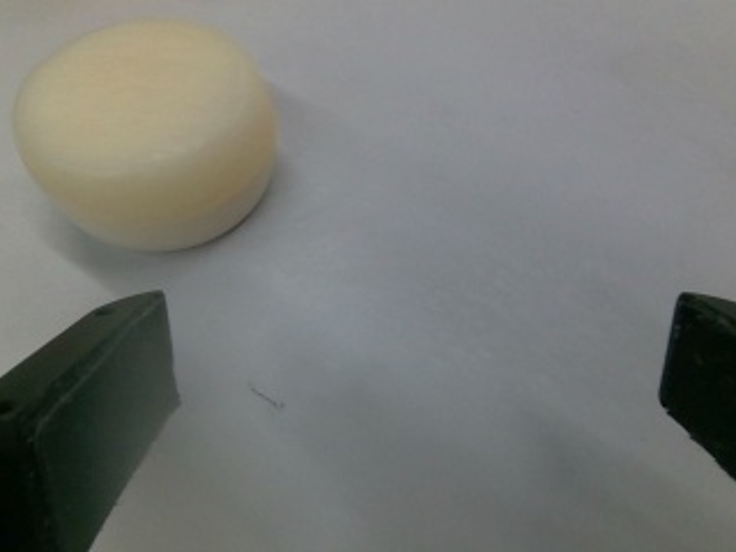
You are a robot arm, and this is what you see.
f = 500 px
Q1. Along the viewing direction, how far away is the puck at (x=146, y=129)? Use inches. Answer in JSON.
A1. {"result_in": 4.8}

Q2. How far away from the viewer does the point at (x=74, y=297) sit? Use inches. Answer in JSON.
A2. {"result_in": 5.5}

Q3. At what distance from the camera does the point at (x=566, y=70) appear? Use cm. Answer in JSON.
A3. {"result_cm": 18.7}

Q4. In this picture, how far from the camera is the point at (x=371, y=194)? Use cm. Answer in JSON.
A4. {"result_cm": 15.8}

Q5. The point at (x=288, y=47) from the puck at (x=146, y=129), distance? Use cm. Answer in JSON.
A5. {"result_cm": 9.1}

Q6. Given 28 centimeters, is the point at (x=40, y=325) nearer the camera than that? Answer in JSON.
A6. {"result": true}

